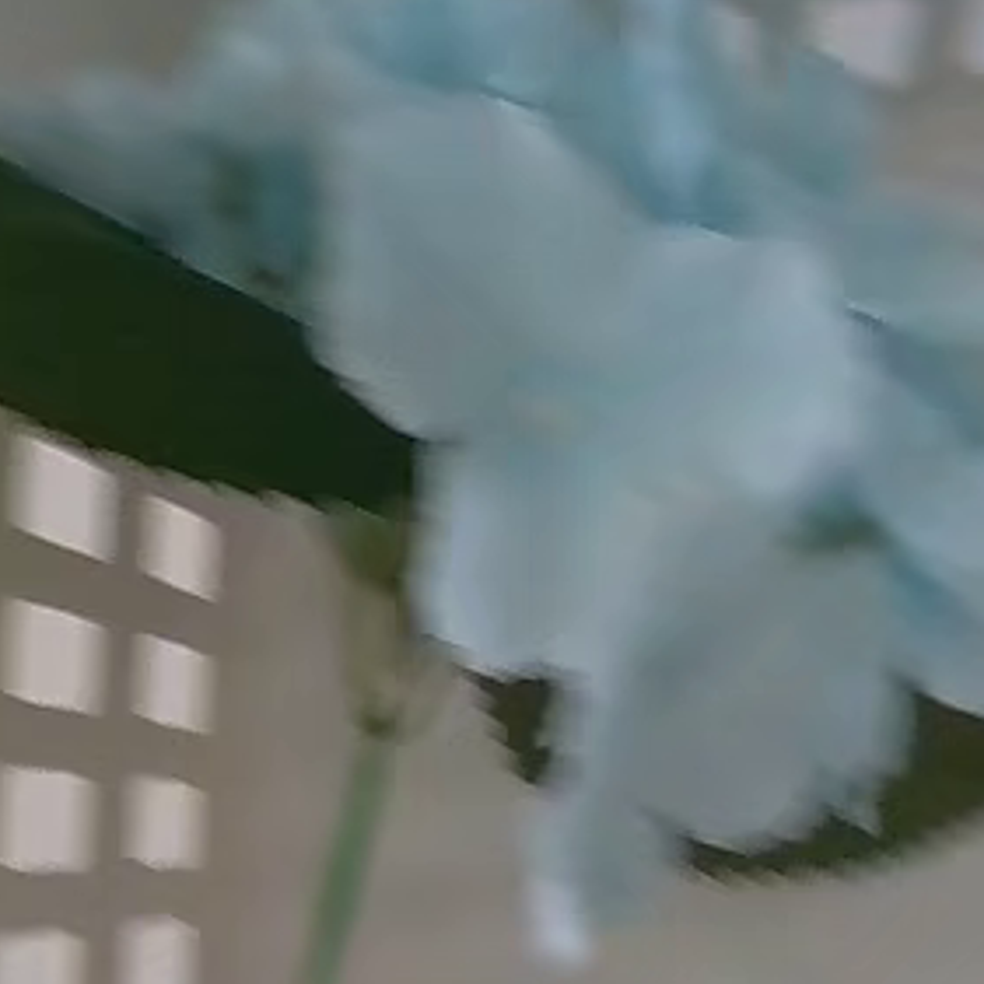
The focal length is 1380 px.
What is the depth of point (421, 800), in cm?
26.0
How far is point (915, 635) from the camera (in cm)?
16.5
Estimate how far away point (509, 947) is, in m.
0.25
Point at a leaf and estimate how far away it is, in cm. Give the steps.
Position in the image: (26, 295)
Edges: (10, 407), (114, 225)
Apparent size = √((114 - 10)² + (407 - 225)²) = 210 px
Actual size ≈ 2.5 cm
Distance = focal length · actual size / apparent size = 1380 · 2.5 / 210 = 16.4 cm
